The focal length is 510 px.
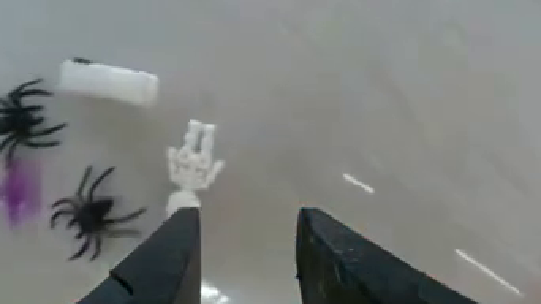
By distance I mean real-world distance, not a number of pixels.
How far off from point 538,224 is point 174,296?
0.475ft

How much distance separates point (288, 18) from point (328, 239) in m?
0.11

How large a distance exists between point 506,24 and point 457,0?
17 millimetres

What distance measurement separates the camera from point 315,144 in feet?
0.58

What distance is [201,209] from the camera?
17.5 cm

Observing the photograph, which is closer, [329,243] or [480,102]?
[329,243]

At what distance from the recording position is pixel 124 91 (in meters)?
0.17

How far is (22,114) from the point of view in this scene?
0.18 meters

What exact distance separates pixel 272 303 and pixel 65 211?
79 millimetres

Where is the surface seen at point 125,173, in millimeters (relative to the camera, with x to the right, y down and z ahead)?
(-51, 8, 176)

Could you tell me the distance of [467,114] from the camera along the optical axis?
0.17 meters

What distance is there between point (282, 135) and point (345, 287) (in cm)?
9.8

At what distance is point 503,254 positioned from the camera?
0.571ft

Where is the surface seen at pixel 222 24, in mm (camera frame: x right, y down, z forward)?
(-17, -44, 178)

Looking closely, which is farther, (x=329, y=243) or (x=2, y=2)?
(x=2, y=2)

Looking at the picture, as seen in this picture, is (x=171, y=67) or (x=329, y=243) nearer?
(x=329, y=243)

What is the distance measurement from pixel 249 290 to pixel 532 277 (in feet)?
0.30

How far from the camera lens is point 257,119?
17.6 centimetres

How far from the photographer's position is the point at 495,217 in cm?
17.4

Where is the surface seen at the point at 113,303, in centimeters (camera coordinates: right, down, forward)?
(-2.0, 1.9, 6.4)

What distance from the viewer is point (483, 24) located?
0.18 meters
